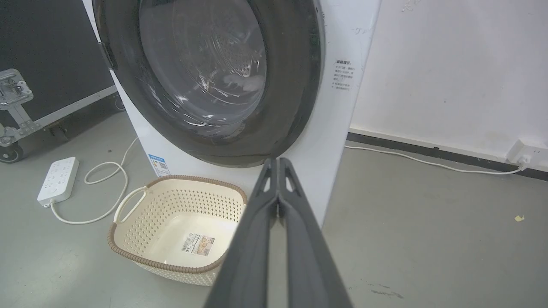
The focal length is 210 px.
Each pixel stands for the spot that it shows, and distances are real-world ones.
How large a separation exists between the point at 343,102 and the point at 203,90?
331 millimetres

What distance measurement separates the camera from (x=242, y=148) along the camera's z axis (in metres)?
0.451

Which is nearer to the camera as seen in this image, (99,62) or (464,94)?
(464,94)

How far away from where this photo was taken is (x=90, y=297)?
0.490 metres

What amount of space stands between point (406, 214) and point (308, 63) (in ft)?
2.076

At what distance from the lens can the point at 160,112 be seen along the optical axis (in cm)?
50.8

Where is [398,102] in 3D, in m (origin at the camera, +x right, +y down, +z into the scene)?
(0.496, -0.199, 0.818)

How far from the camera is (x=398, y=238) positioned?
611 mm

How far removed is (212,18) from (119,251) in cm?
50.1

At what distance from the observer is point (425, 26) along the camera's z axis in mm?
658

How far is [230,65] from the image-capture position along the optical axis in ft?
1.443

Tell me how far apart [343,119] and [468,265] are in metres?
0.572

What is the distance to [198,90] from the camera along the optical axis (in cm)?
51.5

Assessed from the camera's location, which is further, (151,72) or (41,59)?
(41,59)

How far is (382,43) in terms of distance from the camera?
2.393 feet

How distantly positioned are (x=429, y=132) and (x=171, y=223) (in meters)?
1.018

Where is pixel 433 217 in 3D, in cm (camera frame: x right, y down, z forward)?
(51.8, 21.1, 66.1)

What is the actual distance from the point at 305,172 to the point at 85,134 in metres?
1.206

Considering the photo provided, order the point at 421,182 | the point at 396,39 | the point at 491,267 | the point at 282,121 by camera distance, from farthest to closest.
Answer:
the point at 421,182 > the point at 396,39 > the point at 491,267 > the point at 282,121

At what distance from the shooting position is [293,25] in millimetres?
275

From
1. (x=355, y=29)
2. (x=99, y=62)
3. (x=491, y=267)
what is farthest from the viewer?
(x=99, y=62)

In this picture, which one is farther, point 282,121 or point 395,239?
point 395,239

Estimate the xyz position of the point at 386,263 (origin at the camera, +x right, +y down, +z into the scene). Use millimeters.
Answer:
(309, 300, 556)
